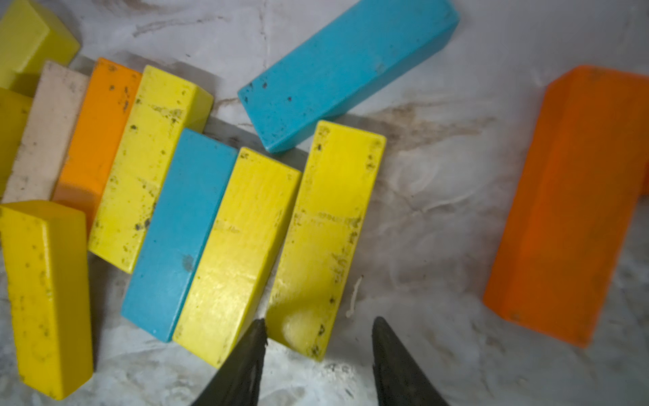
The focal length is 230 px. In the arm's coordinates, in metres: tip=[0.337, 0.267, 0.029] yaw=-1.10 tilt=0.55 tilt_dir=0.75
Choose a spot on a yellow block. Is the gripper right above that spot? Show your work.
Yellow block: pixel (326, 228)
Going straight down, the gripper lands at: (321, 331)
Error right in the image ≈ 0.003 m
Error up in the image ≈ 0.040 m
Image right, in the arm's axes = (cos(yaw), sin(yaw)) = (cos(-1.10), sin(-1.10)) = (0.454, -0.891)
Image up, in the arm's axes = (-sin(yaw), cos(yaw)) = (0.891, 0.454)
Move = error right · image right + error up · image up = 0.003 · (0.454, -0.891) + 0.040 · (0.891, 0.454) = (0.037, 0.015) m
Target = tip + move = (0.337, 0.267) + (0.037, 0.015) = (0.374, 0.282) m
Length of the move = √(0.037² + 0.015²) = 0.040 m
Lined up (within 0.02 m)? 0.040 ≥ 0.02, so no
